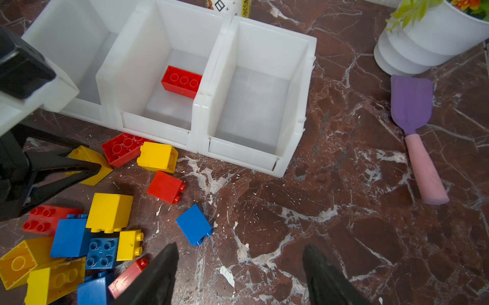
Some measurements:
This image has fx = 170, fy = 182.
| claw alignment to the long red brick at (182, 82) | Left by 94 millimetres, up by 60 millimetres |
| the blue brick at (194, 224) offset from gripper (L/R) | Left by 59 millimetres |
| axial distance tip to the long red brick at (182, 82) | 231 millimetres |
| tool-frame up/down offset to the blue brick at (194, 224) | Down by 91 millimetres |
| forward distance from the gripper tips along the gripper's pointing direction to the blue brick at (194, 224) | 100 millimetres |
